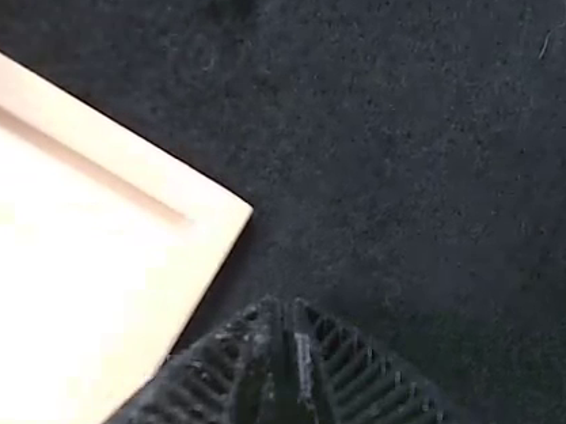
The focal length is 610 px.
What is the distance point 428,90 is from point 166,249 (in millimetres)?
76

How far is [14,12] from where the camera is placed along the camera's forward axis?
143 millimetres

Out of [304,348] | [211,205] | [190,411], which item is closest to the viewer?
[190,411]

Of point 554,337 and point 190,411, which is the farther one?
point 554,337

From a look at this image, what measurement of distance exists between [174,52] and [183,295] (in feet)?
0.185

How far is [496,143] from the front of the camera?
0.515 ft

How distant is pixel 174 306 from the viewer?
0.137m

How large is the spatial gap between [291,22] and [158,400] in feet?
0.311

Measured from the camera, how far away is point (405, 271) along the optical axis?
0.491 feet

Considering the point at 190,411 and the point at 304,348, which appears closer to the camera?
the point at 190,411

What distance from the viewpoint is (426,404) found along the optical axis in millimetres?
99

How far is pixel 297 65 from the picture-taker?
15.2cm

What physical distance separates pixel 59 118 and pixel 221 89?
1.42 inches

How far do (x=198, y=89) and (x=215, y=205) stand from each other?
0.094ft

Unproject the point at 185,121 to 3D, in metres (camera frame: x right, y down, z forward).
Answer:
(-0.022, -0.021, 0.146)

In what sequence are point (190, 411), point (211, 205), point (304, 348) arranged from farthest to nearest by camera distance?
point (211, 205) → point (304, 348) → point (190, 411)

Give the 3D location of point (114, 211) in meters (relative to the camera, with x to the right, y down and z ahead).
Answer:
(-0.037, 0.000, 0.139)

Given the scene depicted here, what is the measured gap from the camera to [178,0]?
149 millimetres

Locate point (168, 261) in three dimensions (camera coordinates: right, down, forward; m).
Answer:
(-0.025, 0.011, 0.138)

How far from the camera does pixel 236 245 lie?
14.5 centimetres

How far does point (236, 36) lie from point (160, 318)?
68 millimetres

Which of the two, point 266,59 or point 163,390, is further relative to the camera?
point 266,59

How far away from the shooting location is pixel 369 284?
14.8 centimetres
